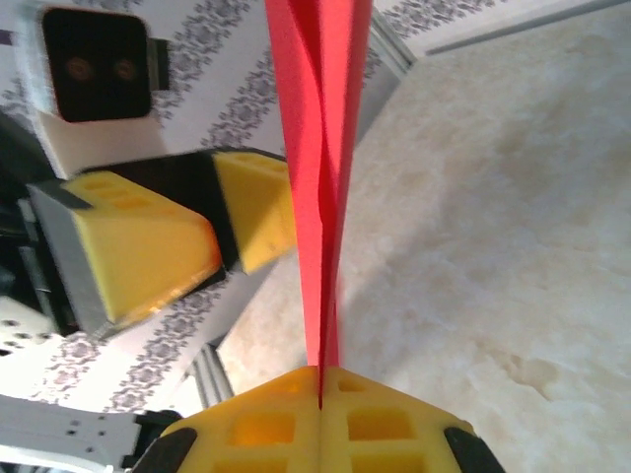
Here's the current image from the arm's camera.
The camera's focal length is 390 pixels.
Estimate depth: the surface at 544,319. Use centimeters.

32.6

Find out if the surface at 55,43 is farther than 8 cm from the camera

yep

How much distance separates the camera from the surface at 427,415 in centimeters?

6.8

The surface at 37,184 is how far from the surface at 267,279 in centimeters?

63.7

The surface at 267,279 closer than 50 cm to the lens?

nope

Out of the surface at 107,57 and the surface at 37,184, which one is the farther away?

surface at 107,57

